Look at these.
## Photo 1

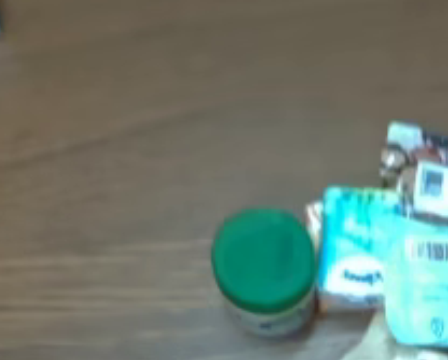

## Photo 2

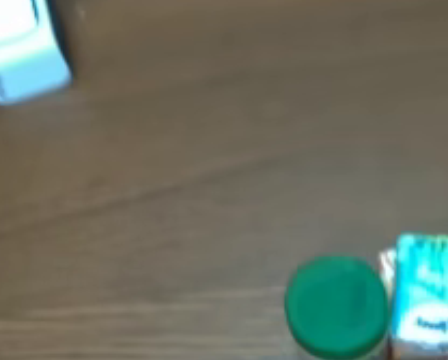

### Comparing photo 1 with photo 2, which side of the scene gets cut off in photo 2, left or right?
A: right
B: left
A

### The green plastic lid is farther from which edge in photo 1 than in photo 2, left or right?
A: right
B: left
A

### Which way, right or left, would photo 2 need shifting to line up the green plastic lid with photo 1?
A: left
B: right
A

